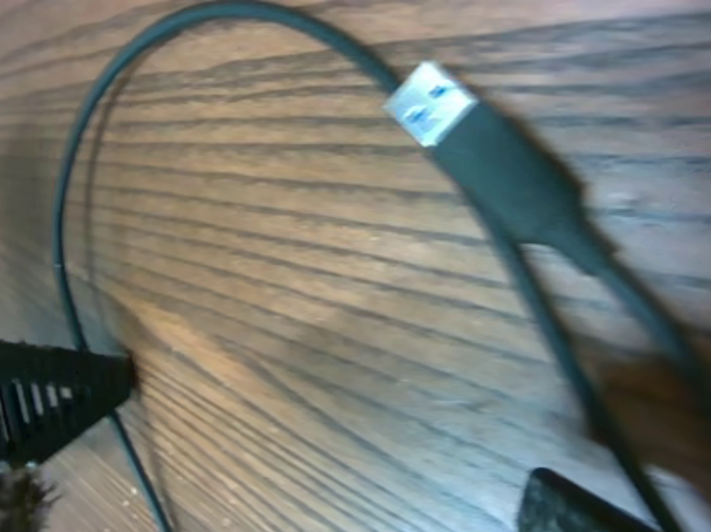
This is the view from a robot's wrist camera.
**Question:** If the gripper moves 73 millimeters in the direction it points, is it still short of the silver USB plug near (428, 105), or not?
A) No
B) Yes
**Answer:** A)

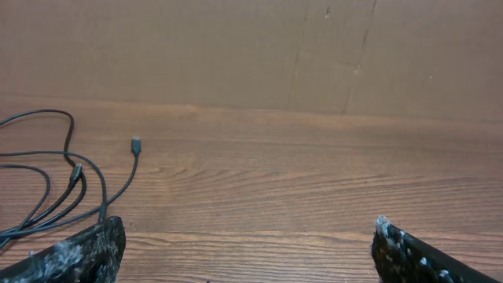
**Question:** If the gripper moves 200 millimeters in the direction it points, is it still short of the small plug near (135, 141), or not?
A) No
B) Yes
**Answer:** B)

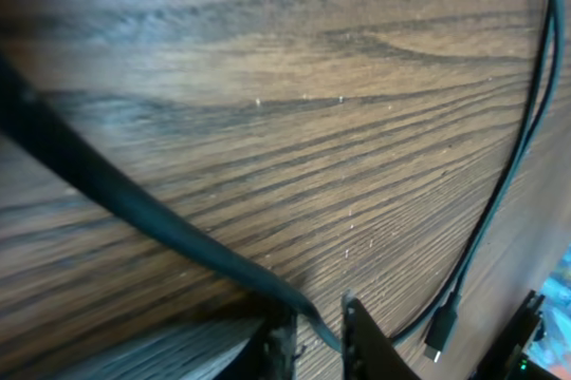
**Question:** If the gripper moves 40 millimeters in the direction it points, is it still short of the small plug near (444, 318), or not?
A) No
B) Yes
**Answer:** B)

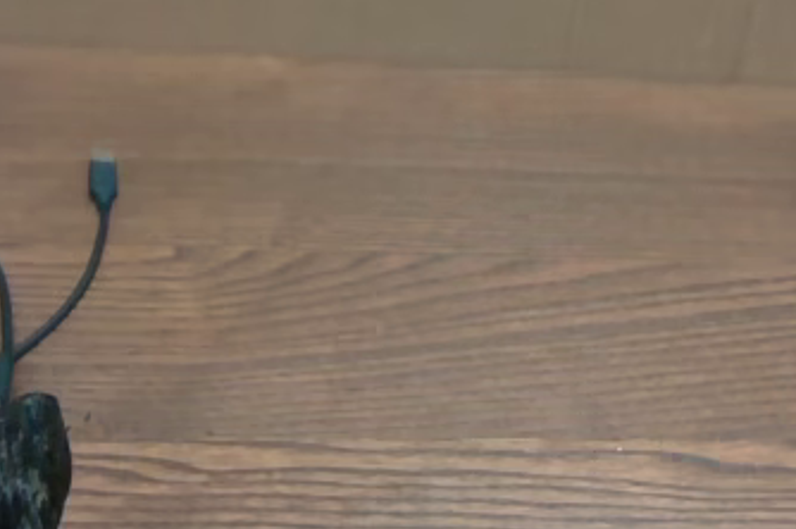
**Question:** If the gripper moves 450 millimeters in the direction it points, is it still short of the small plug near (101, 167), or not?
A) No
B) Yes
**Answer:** A)

